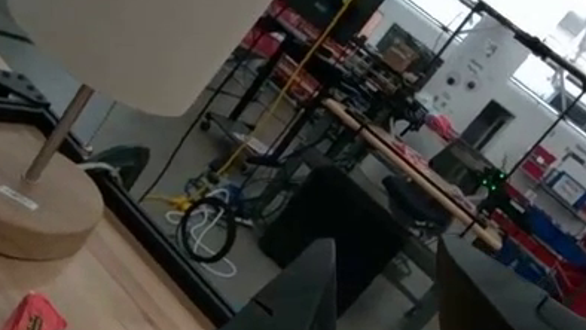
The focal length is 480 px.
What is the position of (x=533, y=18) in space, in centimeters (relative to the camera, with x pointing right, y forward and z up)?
(204.1, 395.3, 124.5)

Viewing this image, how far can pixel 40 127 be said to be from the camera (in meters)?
0.585

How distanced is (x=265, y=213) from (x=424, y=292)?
1.269m

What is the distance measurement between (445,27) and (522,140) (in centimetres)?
115.1

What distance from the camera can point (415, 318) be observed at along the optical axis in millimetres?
2819

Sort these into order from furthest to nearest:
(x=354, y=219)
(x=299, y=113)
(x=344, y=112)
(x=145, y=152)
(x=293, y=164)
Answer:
(x=299, y=113), (x=293, y=164), (x=344, y=112), (x=354, y=219), (x=145, y=152)

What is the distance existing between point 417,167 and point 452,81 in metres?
1.586

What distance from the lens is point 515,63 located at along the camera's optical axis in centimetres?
386.1

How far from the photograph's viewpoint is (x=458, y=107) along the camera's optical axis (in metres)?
4.016

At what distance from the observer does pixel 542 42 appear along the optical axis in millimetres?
3764

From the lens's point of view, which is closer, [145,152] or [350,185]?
[145,152]

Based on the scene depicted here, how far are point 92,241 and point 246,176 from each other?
285.9 cm

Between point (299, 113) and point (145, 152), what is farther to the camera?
point (299, 113)

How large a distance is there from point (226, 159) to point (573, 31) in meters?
3.085

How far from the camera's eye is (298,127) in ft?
11.469

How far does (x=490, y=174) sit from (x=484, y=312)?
3.381 meters

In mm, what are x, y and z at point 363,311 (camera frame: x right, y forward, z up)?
(417, 2796, -857)

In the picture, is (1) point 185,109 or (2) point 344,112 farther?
(2) point 344,112

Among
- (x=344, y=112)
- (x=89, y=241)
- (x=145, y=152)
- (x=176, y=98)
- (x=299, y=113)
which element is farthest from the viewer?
(x=299, y=113)

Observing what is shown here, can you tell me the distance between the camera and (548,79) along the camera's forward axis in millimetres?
3796

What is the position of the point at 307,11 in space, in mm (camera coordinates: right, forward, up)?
(97, 3128, 993)

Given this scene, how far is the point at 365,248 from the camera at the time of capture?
2.450 meters

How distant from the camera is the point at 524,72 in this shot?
3854 millimetres
